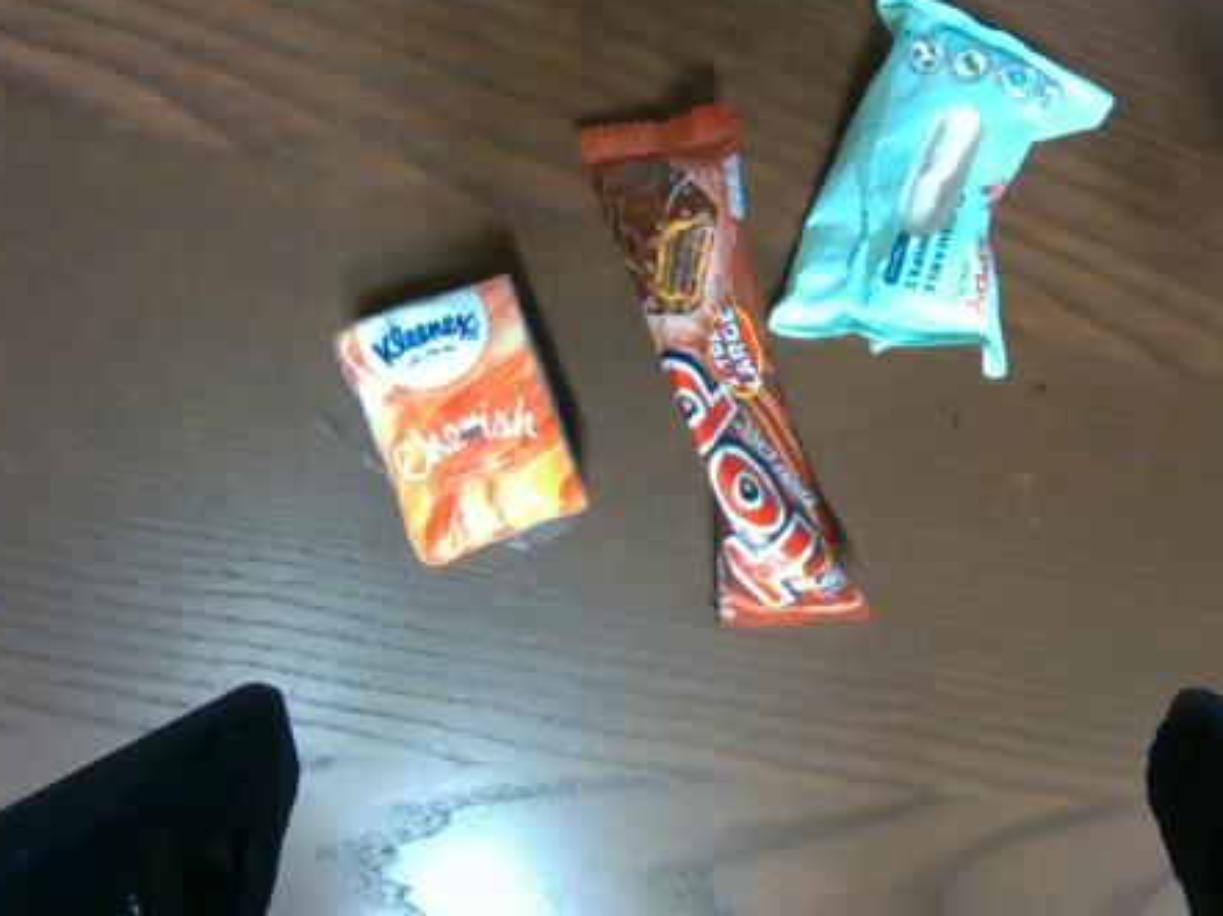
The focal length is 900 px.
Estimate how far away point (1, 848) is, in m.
0.061
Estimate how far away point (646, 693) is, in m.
0.312
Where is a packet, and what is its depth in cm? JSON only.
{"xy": [969, 98], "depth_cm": 28.3}
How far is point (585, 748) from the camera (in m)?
0.308
